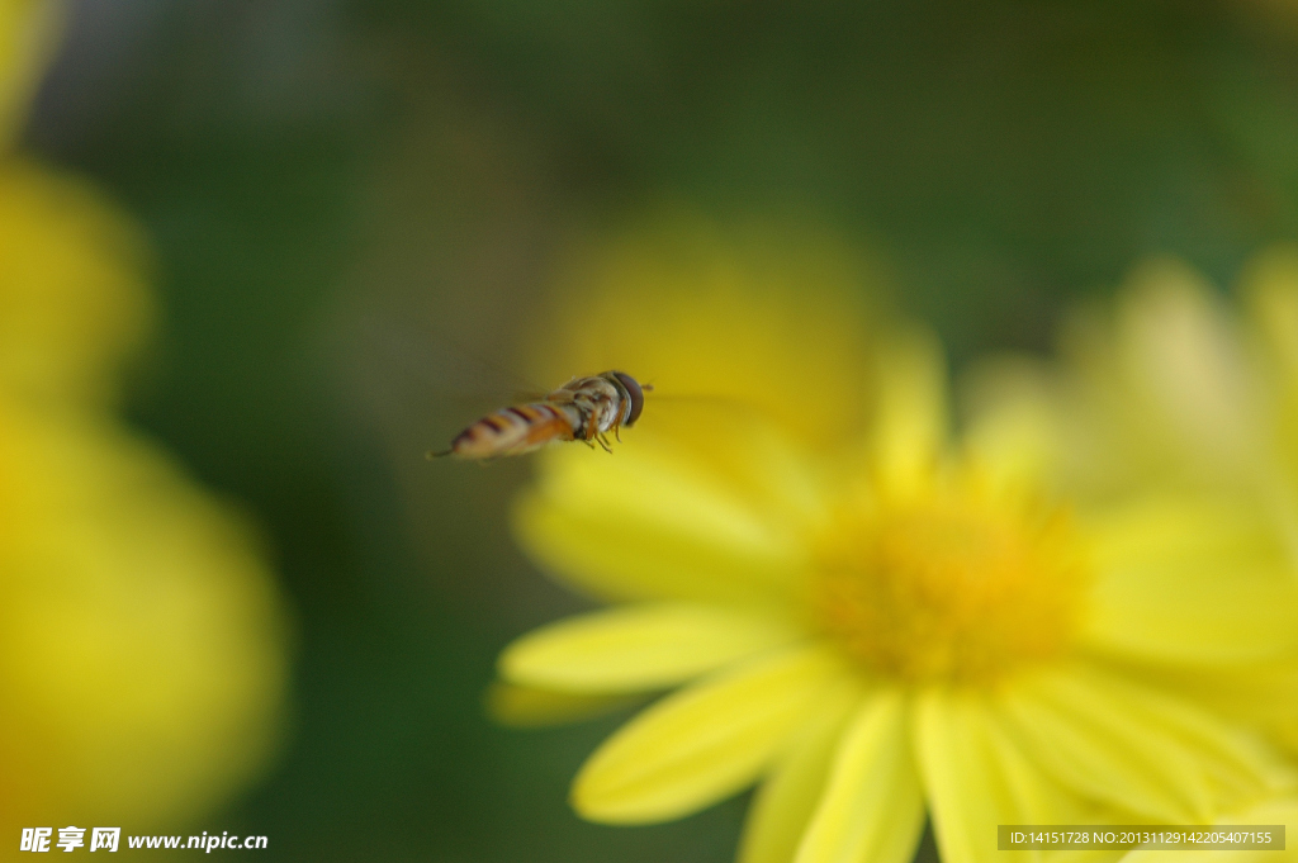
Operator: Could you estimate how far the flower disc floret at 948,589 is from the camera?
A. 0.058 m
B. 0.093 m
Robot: B. 0.093 m
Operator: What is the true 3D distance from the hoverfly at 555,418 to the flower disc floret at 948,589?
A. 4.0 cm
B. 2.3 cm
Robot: B. 2.3 cm
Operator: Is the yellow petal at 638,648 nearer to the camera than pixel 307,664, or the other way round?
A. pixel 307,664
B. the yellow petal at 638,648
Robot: B. the yellow petal at 638,648
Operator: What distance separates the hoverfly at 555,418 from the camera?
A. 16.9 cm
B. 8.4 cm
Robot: B. 8.4 cm
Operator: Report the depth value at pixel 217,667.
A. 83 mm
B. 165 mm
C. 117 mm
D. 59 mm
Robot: C. 117 mm
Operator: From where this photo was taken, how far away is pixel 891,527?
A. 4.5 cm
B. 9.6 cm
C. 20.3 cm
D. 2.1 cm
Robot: B. 9.6 cm
